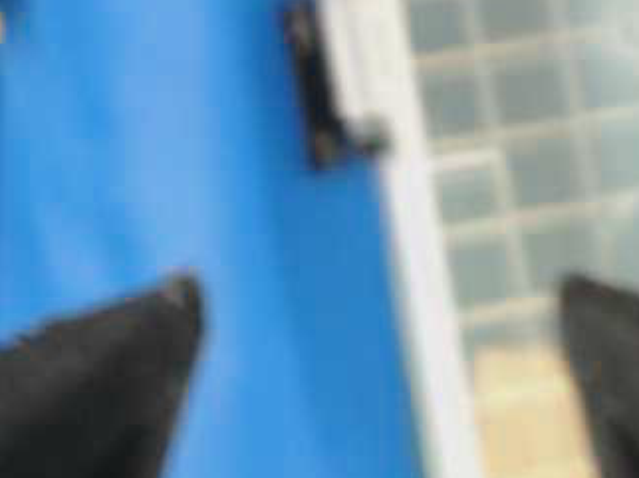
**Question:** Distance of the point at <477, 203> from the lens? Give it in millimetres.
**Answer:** 366 millimetres

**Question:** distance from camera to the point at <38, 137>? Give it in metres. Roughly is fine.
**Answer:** 0.36 metres

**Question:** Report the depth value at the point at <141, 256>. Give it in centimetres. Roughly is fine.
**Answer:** 36 centimetres

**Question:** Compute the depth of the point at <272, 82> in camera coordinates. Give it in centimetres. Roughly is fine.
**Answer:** 36 centimetres

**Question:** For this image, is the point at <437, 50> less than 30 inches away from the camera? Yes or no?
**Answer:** yes

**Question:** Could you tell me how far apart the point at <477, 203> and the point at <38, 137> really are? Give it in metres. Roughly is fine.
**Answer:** 0.12 metres

